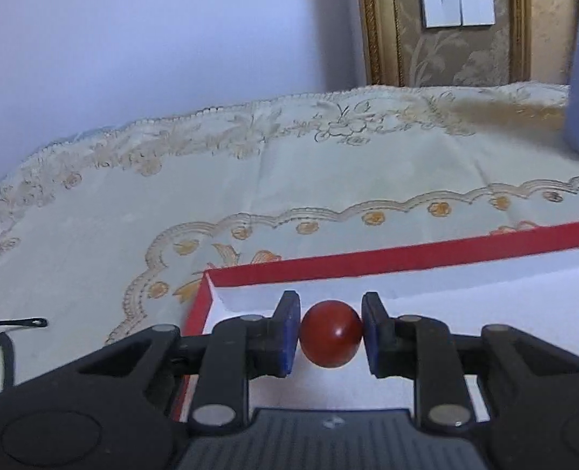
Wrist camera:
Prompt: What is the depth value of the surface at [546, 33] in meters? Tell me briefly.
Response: Somewhere near 0.752 metres.

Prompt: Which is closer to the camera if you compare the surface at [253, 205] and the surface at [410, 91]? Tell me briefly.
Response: The surface at [253, 205], it seems.

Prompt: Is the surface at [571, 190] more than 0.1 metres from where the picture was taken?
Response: yes

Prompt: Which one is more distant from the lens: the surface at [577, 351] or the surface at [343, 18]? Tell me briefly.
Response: The surface at [343, 18] is the more distant one.

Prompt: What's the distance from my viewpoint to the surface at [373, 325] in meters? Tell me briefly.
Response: It's about 0.112 metres away.

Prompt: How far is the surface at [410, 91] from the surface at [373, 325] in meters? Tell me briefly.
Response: About 0.500 metres.

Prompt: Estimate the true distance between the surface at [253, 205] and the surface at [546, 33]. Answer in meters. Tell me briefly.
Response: Roughly 0.903 metres in a straight line.

